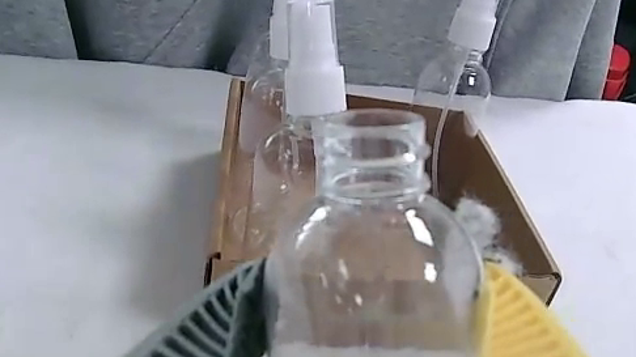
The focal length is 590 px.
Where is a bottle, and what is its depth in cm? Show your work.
Pixel: (373, 277)
Edges: (266, 289), (478, 289)
Size in pixels = 478 - 266 = 212 px
Actual size ~ 4.1 cm
Distance from the camera = focal length * actual size / size in pixels = 590 * 4.1 / 212 = 11.4 cm
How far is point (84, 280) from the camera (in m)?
0.31
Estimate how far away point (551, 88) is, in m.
0.62
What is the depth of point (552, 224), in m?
0.42
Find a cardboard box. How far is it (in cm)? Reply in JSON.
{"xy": [469, 166], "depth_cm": 39.3}
